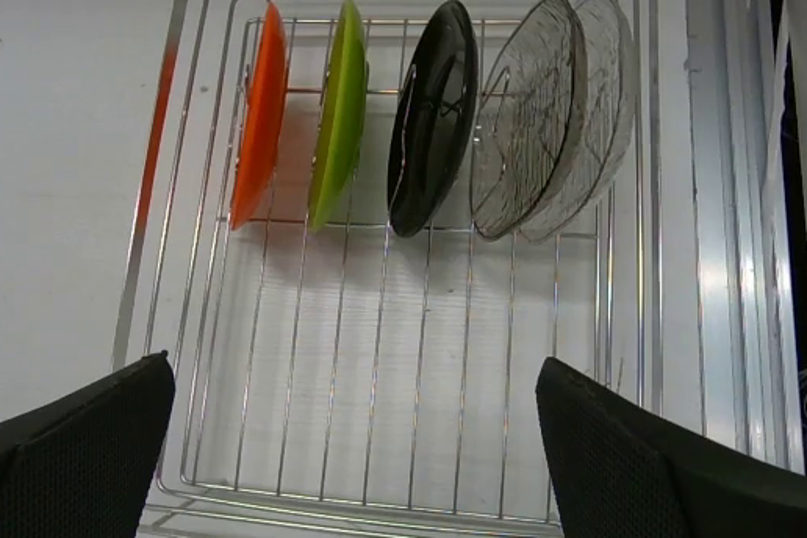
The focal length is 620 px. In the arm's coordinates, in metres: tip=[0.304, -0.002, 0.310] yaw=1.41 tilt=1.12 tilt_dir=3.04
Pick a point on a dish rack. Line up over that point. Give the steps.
Dish rack: pixel (355, 363)
Where the gripper would land: (423, 421)
Offset right in the image ≈ -0.048 m
Offset up in the image ≈ 0.042 m
Image right, in the arm's axes = (cos(yaw), sin(yaw)) = (cos(1.41), sin(1.41)) = (0.160, 0.987)
Image up, in the arm's axes = (-sin(yaw), cos(yaw)) = (-0.987, 0.160)
Move = offset right · image right + offset up · image up = -0.048 · (0.160, 0.987) + 0.042 · (-0.987, 0.160) = (-0.049, -0.041) m
Goal = tip + move = (0.304, -0.002) + (-0.049, -0.041) = (0.255, -0.043) m
Length of the move = √((-0.049)² + (-0.041)²) = 0.064 m
Already lined up (within 0.02 m)? 0.064 ≥ 0.02, so no
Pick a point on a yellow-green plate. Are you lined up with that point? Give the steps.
Yellow-green plate: pixel (338, 144)
Where the gripper would land: (423, 421)
Offset right in the image ≈ -0.037 m
Offset up in the image ≈ 0.145 m
Image right, in the arm's axes = (cos(yaw), sin(yaw)) = (cos(1.41), sin(1.41)) = (0.160, 0.987)
Image up, in the arm's axes = (-sin(yaw), cos(yaw)) = (-0.987, 0.160)
Move = offset right · image right + offset up · image up = -0.037 · (0.160, 0.987) + 0.145 · (-0.987, 0.160) = (-0.149, -0.013) m
Goal = tip + move = (0.304, -0.002) + (-0.149, -0.013) = (0.155, -0.015) m
Length of the move = √((-0.149)² + (-0.013)²) = 0.150 m
Lined up (within 0.02 m)? 0.150 ≥ 0.02, so no
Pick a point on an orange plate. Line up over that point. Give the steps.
Orange plate: pixel (258, 154)
Where the gripper would land: (423, 421)
Offset right in the image ≈ -0.088 m
Offset up in the image ≈ 0.151 m
Image right, in the arm's axes = (cos(yaw), sin(yaw)) = (cos(1.41), sin(1.41)) = (0.160, 0.987)
Image up, in the arm's axes = (-sin(yaw), cos(yaw)) = (-0.987, 0.160)
Move = offset right · image right + offset up · image up = -0.088 · (0.160, 0.987) + 0.151 · (-0.987, 0.160) = (-0.163, -0.063) m
Goal = tip + move = (0.304, -0.002) + (-0.163, -0.063) = (0.141, -0.065) m
Length of the move = √((-0.163)² + (-0.063)²) = 0.175 m
Already lined up (within 0.02 m)? 0.175 ≥ 0.02, so no
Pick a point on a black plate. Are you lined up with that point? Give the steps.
Black plate: pixel (435, 113)
Where the gripper would land: (423, 421)
Offset right in the image ≈ 0.016 m
Offset up in the image ≈ 0.184 m
Image right, in the arm's axes = (cos(yaw), sin(yaw)) = (cos(1.41), sin(1.41)) = (0.160, 0.987)
Image up, in the arm's axes = (-sin(yaw), cos(yaw)) = (-0.987, 0.160)
Move = offset right · image right + offset up · image up = 0.016 · (0.160, 0.987) + 0.184 · (-0.987, 0.160) = (-0.179, 0.045) m
Goal = tip + move = (0.304, -0.002) + (-0.179, 0.045) = (0.125, 0.043) m
Length of the move = √((-0.179)² + 0.045²) = 0.185 m
Lined up (within 0.02 m)? 0.185 ≥ 0.02, so no
